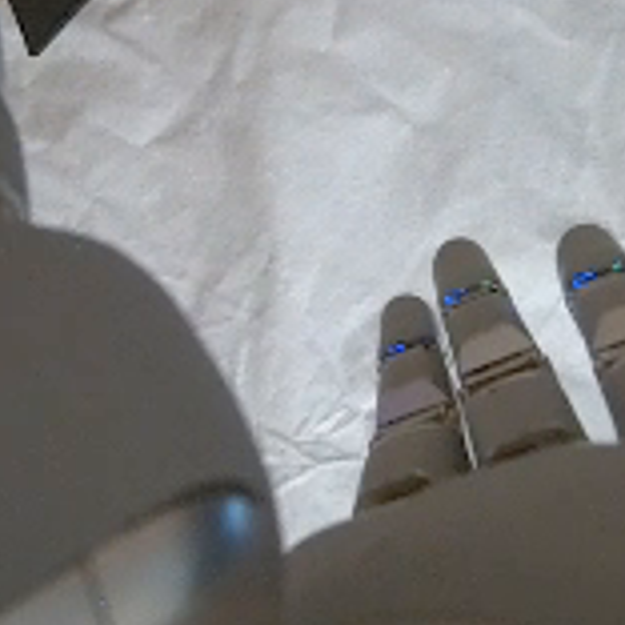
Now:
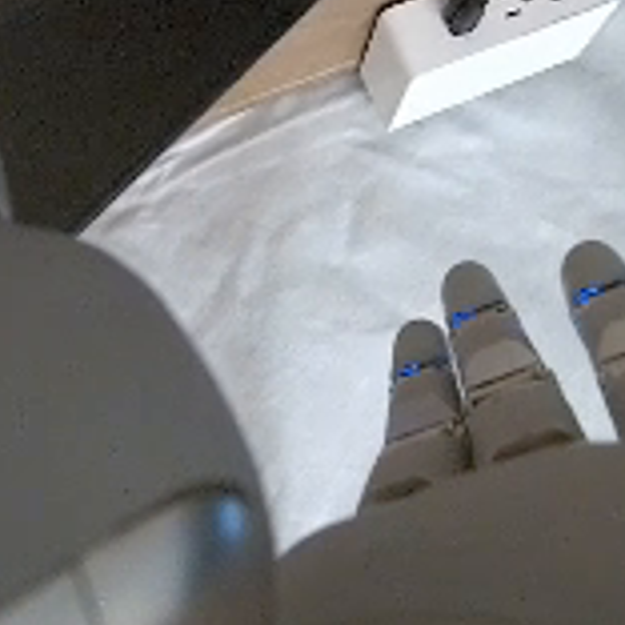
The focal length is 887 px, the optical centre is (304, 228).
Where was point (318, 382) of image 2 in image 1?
[306, 159]
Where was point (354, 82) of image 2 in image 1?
out of view
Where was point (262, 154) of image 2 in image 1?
out of view
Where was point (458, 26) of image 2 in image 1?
out of view
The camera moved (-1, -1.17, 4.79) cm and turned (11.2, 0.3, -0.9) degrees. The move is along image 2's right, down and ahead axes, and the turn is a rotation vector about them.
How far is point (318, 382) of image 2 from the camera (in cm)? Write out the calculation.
Same point in image 1: (306, 159)
Lens distortion: small, but non-square pixels can throw off triangulation
Depth by eye ≈ 51.4 cm
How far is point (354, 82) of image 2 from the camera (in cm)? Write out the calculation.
Same point in image 1: out of view, so can't triangulate
Depth by eye ≈ 57.1 cm
